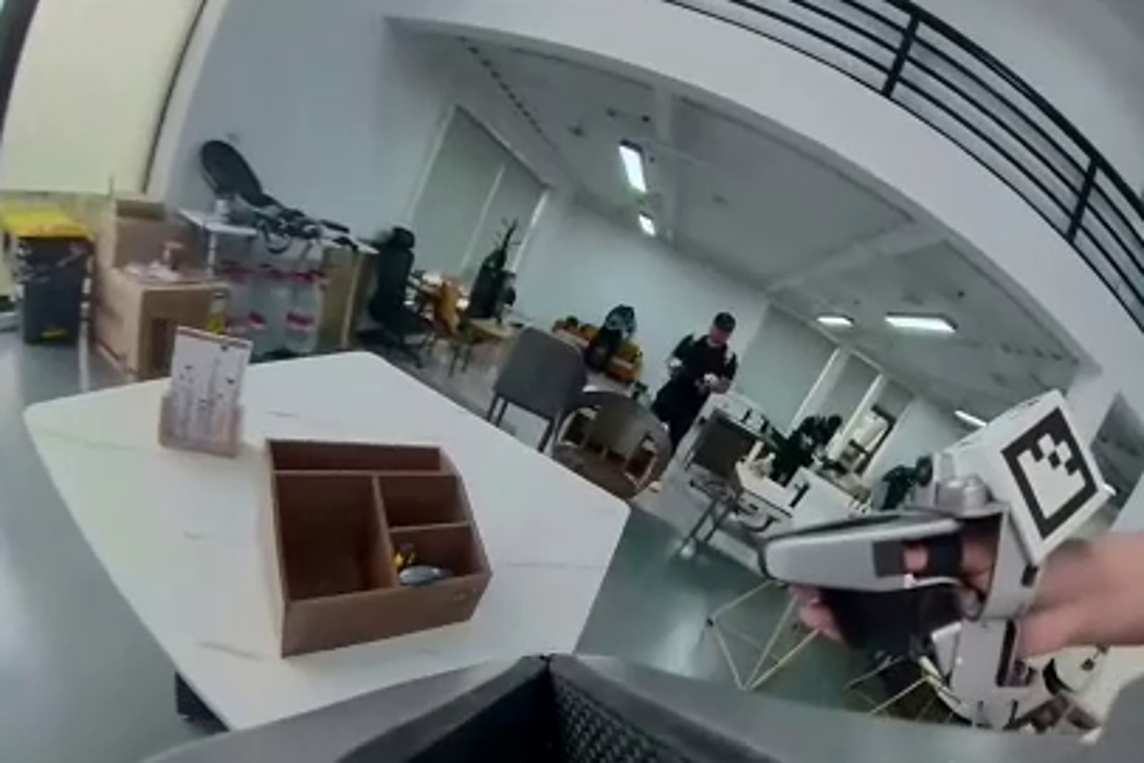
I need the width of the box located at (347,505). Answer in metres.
Approximately 0.203 metres.
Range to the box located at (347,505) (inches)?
Approximately 15.4 inches.
